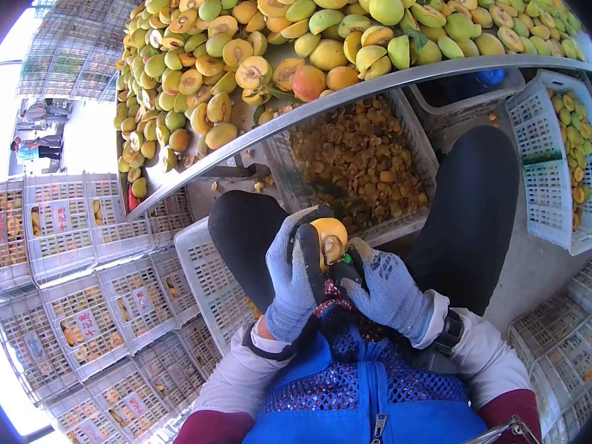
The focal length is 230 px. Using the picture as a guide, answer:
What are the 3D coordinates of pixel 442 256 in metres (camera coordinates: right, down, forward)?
(0.232, 0.054, 0.305)

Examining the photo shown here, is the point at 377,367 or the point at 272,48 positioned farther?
the point at 272,48

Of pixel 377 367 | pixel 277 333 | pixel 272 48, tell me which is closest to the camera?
pixel 377 367

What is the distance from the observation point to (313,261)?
22.2 cm

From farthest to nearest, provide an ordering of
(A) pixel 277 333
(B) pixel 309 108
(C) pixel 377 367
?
(B) pixel 309 108
(A) pixel 277 333
(C) pixel 377 367

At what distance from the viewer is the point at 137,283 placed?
2.400 feet

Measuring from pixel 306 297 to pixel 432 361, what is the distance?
168 millimetres

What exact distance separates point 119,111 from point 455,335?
102.0 centimetres

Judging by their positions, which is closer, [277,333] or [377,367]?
[377,367]

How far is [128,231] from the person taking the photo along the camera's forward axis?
27.93 inches

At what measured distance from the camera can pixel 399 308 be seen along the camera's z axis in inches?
8.84

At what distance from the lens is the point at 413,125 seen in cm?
41.2

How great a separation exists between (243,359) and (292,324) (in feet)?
0.315

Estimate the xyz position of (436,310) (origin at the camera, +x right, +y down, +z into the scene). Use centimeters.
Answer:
(16.7, 10.5, 21.7)

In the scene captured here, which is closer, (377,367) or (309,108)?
(377,367)

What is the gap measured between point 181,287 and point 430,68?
1.126 metres

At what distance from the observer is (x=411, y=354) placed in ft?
0.734

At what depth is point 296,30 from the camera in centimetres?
29.2

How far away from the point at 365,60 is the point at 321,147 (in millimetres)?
391

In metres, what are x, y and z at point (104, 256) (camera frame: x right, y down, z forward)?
(-0.687, 0.118, 0.593)

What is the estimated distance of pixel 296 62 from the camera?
12.82 inches

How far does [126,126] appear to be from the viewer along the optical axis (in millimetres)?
516

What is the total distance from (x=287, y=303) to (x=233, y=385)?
0.168 meters
